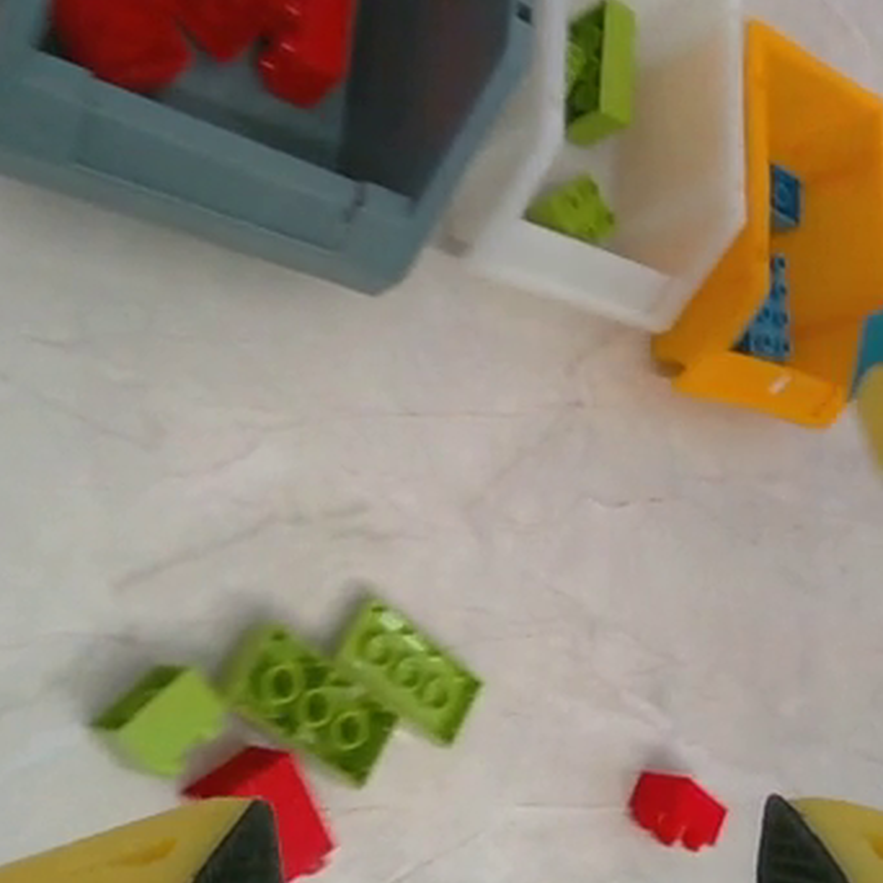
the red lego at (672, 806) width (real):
4 cm
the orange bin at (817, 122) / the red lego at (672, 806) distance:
37 cm
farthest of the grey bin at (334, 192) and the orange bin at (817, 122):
The orange bin
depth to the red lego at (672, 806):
46 cm
